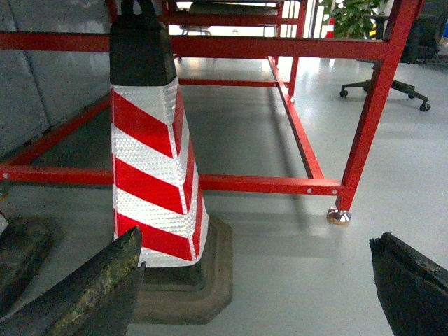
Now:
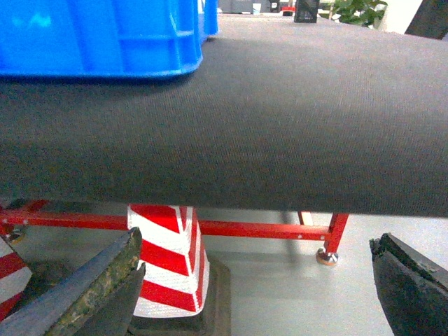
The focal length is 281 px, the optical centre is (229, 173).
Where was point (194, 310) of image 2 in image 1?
[190, 259]
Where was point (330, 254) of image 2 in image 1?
[342, 213]
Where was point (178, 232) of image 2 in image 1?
[171, 156]
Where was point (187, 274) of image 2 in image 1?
[181, 212]
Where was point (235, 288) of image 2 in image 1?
[237, 245]
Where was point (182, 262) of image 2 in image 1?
[176, 196]
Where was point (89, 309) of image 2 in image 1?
on the gripper
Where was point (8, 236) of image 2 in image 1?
out of view
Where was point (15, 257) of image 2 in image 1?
out of view
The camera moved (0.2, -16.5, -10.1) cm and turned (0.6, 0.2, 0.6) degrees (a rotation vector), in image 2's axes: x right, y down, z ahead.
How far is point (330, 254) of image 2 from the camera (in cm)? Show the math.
In image 1: (342, 213)
Lens distortion: small
With the camera's turn undone = (342, 213) rotated by (-0.6, -0.2, -0.6) degrees = (341, 215)
Shift in y = 215 - 254 = -39 px
Pixels from centre = 215 - 173 = 42 px
Depth = (focal length * move down - pixels from centre * move ahead) / shift = (281 * (-16.5) - 42 * (-10.1)) / (-39) = (-4636.5 - (-424.2)) / (-39) = -4212.3 / (-39) = 108.0 cm
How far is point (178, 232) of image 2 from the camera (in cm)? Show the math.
In image 1: (171, 156)
Lens distortion: small
With the camera's turn undone = (171, 156) rotated by (-0.6, -0.2, -0.6) degrees = (170, 160)
Shift in y = 160 - 232 = -72 px
Pixels from centre = 160 - 173 = -13 px
Depth = (focal length * move down - pixels from centre * move ahead) / shift = (281 * (-16.5) - (-13) * (-10.1)) / (-72) = (-4636.5 - 131.3) / (-72) = -4767.8 / (-72) = 66.2 cm
